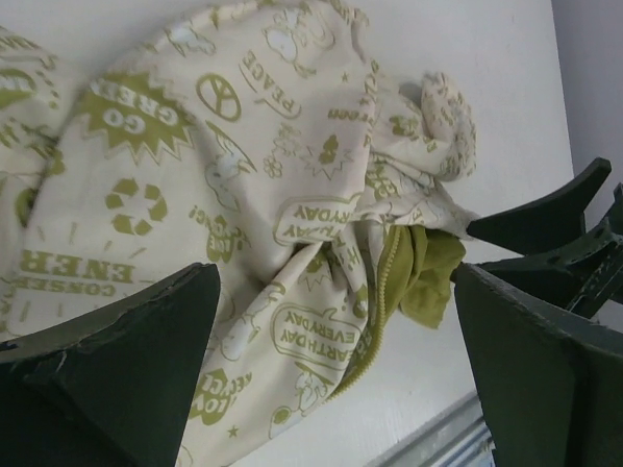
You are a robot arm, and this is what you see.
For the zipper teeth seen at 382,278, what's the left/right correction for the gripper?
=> right 33 millimetres
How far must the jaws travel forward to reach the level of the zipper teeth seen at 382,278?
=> around 70 millimetres
